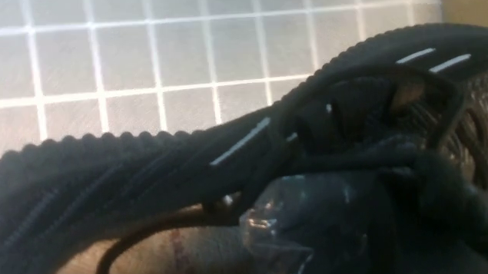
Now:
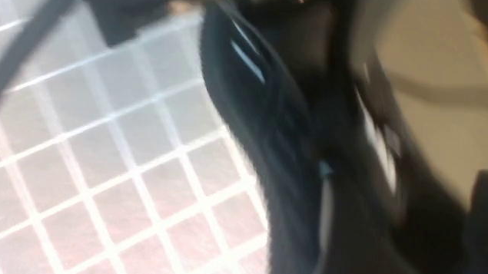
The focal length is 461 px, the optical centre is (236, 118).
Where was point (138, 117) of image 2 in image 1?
[190, 104]
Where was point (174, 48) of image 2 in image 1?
[252, 43]
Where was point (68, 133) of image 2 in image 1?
[111, 95]
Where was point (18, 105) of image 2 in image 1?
[69, 48]
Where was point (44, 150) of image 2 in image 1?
[80, 104]
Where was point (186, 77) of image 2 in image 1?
[254, 78]
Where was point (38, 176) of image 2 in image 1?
[64, 131]
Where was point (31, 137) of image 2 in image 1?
[72, 86]
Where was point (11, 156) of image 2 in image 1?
[44, 99]
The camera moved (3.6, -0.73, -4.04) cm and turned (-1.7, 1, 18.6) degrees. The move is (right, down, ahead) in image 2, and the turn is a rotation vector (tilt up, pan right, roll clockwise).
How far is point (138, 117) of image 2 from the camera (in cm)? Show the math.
In image 1: (190, 104)
Lens distortion: small
With the camera's turn undone = (190, 104) rotated by (1.7, -1, -18.6) degrees = (178, 107)
Shift in x = 178 − 138 = 40 px
Pixels from centre = 178 − 236 = -58 px
Depth = (focal length × move right − pixels from centre × move ahead) ÷ shift = (461 × 3.6 − (-58) × (-4.04)) ÷ 40 = (1659.6 − 234.32) ÷ 40 = 1425.28 ÷ 40 = 35.6 cm
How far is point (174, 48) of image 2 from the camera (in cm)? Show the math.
In image 1: (252, 43)
Lens distortion: small
With the camera's turn undone = (252, 43) rotated by (1.7, -1, -18.6) degrees = (217, 29)
Shift in x = 217 − 174 = 43 px
Pixels from centre = 217 − 236 = -19 px
Depth = (focal length × move right − pixels from centre × move ahead) ÷ shift = (461 × 3.6 − (-19) × (-4.04)) ÷ 43 = (1659.6 − 76.76) ÷ 43 = 1582.84 ÷ 43 = 36.8 cm
